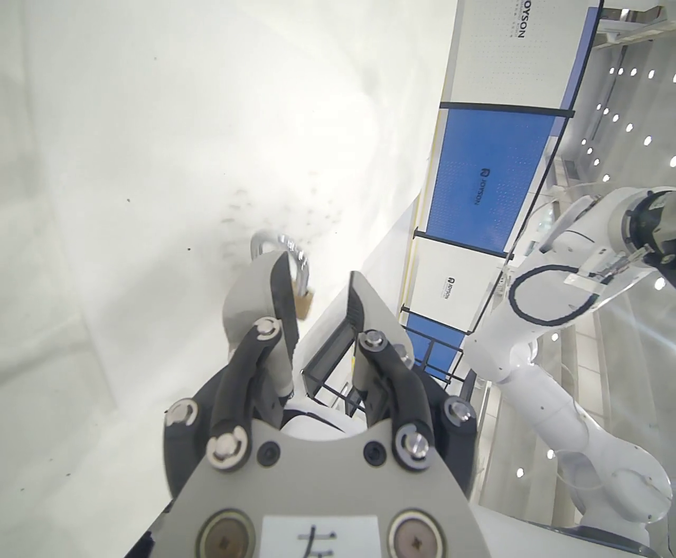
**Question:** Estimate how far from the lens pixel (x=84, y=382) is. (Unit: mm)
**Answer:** 110 mm.

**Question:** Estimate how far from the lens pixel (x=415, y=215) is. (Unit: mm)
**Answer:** 3214 mm.

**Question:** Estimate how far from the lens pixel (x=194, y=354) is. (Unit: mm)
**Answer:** 162 mm.

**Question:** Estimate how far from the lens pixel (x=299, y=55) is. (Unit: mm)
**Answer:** 147 mm.

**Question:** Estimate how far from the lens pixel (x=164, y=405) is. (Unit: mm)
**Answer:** 156 mm.

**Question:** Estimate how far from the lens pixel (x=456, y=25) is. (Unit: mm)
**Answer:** 1996 mm.

